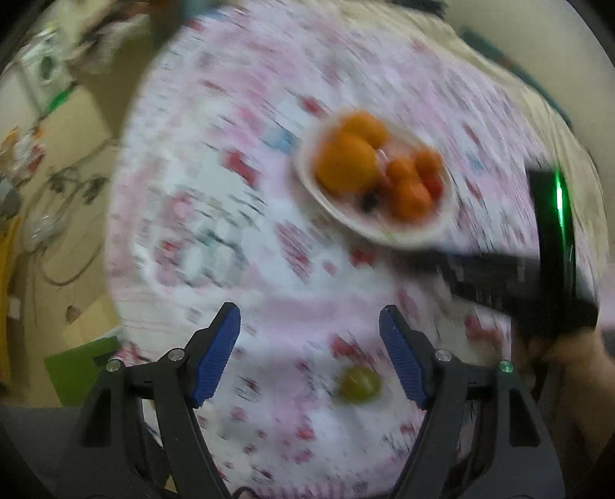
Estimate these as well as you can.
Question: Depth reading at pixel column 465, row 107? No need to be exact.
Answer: 0.37 m.

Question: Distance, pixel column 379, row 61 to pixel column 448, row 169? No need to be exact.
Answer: 0.32 m.

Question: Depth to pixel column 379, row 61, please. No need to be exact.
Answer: 0.39 m.

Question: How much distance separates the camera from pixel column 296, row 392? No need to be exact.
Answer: 0.15 m.

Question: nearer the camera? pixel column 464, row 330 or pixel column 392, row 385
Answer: Pixel column 392, row 385.

